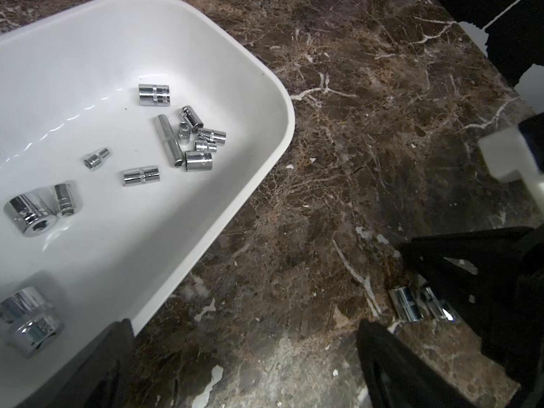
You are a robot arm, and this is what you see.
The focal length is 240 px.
the spot at (148, 89) distance from lens: 20 cm.
nearest pick (the spot at (498, 359), the spot at (252, 45)): The spot at (498, 359).
sensor-to-spot at (267, 135) distance: 20 cm.
